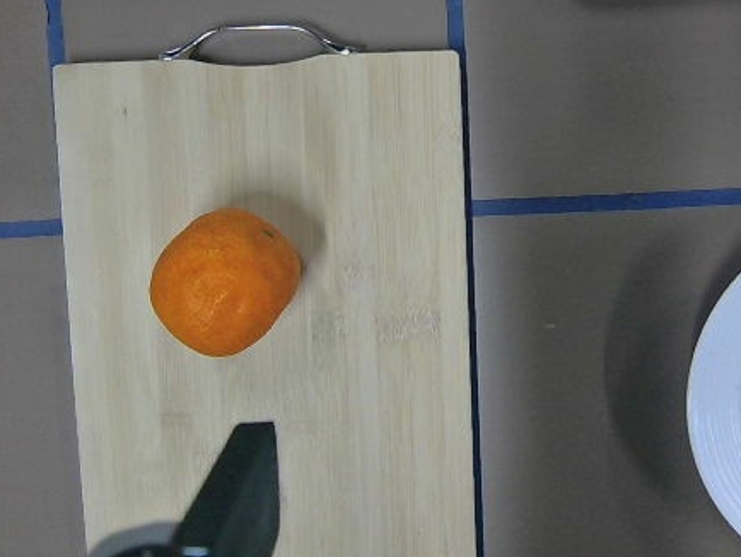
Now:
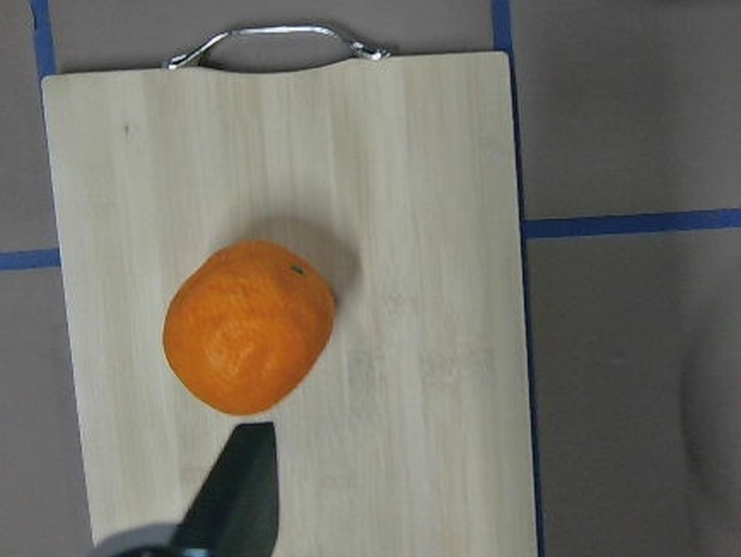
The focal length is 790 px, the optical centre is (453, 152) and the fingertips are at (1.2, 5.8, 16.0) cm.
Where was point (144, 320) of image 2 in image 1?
[134, 280]
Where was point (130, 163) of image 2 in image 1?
[127, 142]
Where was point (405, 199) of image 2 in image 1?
[365, 177]
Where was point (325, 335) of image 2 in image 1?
[291, 289]
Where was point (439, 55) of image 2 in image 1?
[399, 52]
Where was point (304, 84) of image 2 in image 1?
[282, 76]
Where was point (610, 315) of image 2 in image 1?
[540, 283]
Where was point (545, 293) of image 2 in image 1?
[486, 263]
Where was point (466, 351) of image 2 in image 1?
[416, 312]
